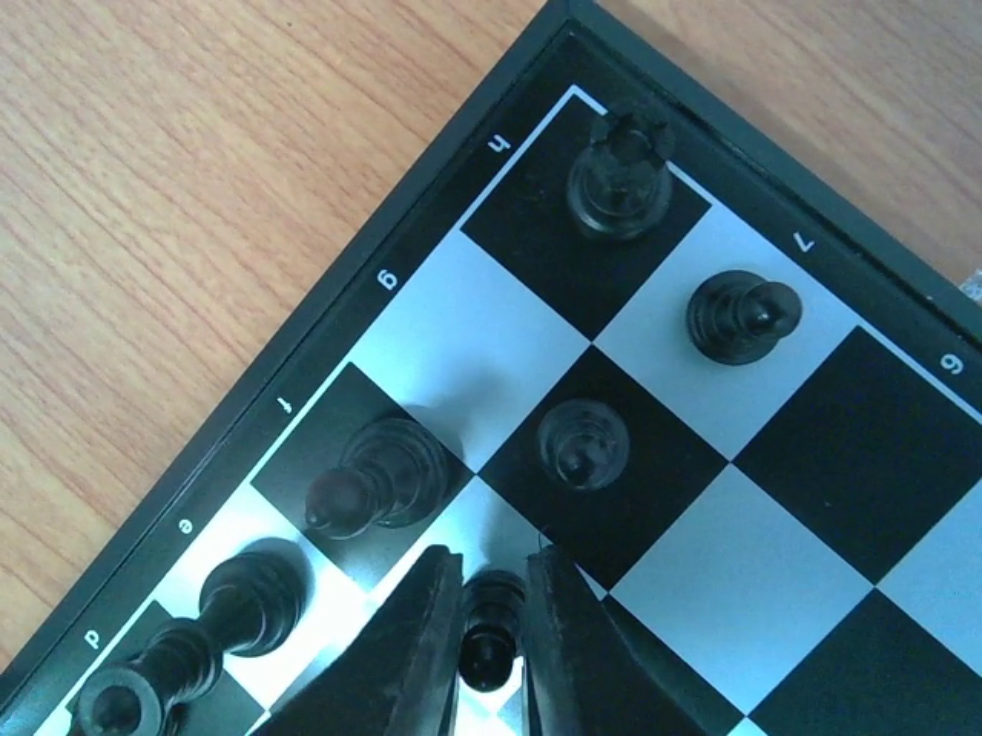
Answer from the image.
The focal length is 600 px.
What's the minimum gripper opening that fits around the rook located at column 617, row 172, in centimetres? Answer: approximately 1.6 cm
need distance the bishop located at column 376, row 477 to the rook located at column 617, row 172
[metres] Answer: approximately 0.055 m
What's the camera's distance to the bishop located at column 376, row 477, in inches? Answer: approximately 3.5 in
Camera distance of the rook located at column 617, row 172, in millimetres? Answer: approximately 80 mm
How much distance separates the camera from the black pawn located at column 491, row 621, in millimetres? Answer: approximately 94 mm
